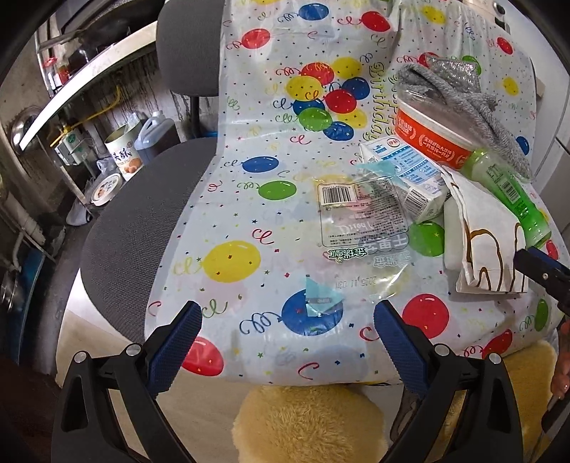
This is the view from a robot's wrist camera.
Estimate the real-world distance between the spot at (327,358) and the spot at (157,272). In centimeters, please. 17.7
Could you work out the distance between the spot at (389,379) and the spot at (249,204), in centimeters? 22.0
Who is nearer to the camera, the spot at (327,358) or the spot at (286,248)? spot at (327,358)
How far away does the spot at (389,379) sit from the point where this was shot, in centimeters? 13.8
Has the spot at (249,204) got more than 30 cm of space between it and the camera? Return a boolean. False
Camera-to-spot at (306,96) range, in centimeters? 29.2
